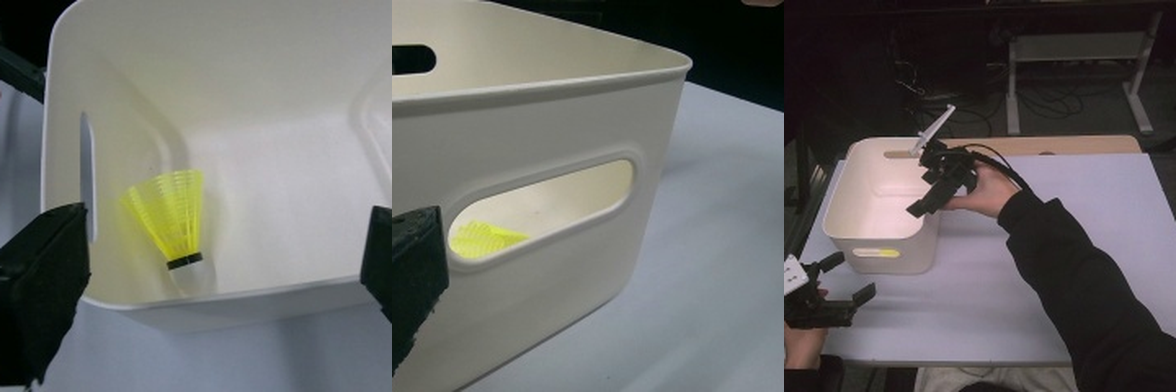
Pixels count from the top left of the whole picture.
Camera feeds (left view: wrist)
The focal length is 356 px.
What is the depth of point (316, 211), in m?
0.288
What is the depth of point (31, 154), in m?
0.335
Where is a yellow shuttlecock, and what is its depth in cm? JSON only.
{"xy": [173, 222], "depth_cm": 24.8}
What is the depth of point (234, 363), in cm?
24.6
